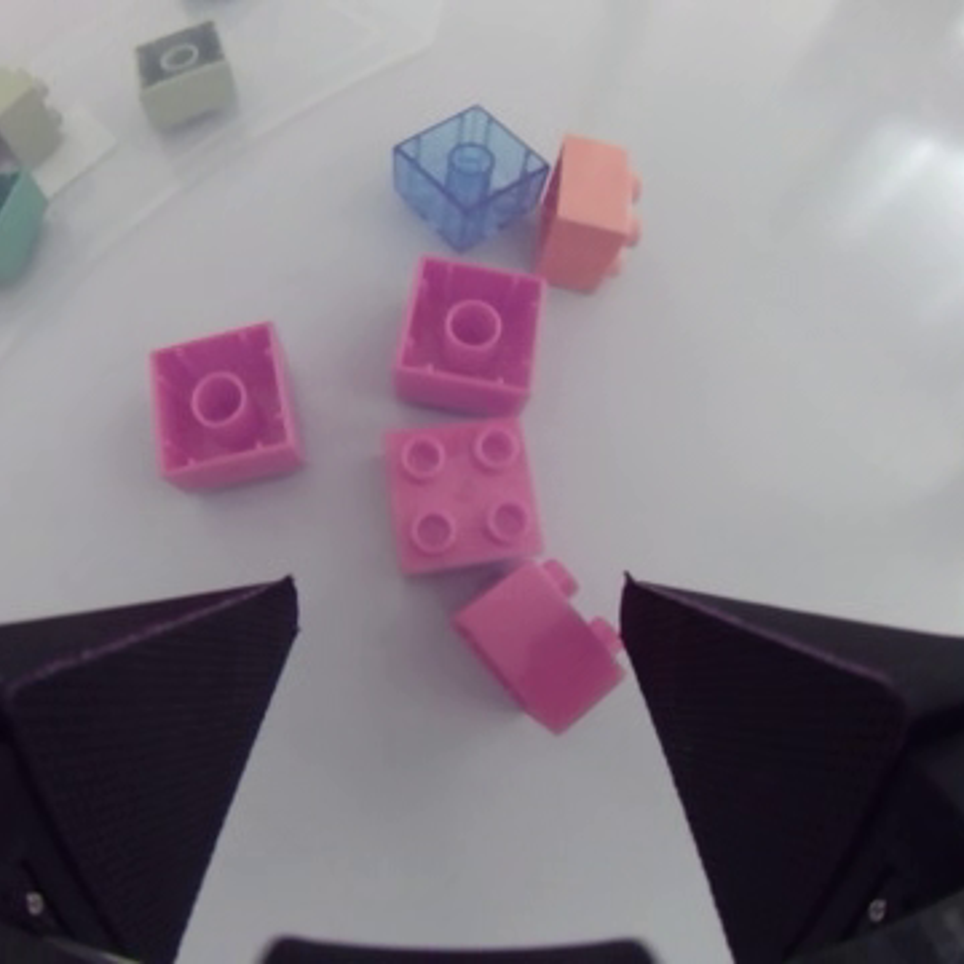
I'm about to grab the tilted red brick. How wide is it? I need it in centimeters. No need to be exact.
2

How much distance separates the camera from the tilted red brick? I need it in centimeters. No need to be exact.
11

